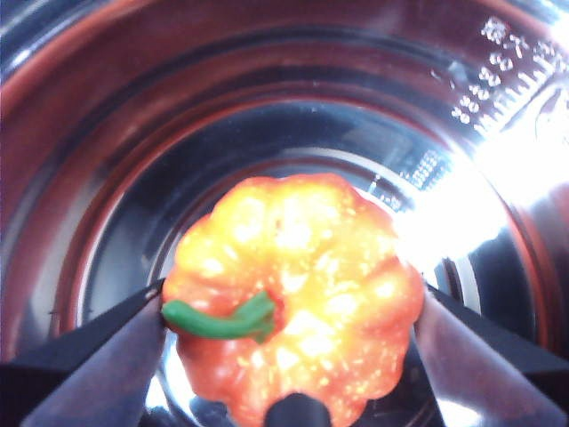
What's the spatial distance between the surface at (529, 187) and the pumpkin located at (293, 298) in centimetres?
~10.1 cm

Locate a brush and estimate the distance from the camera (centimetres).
not in frame

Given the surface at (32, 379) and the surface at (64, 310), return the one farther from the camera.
the surface at (64, 310)

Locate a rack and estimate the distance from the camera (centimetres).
not in view

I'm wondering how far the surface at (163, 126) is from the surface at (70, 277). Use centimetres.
~6.9 cm

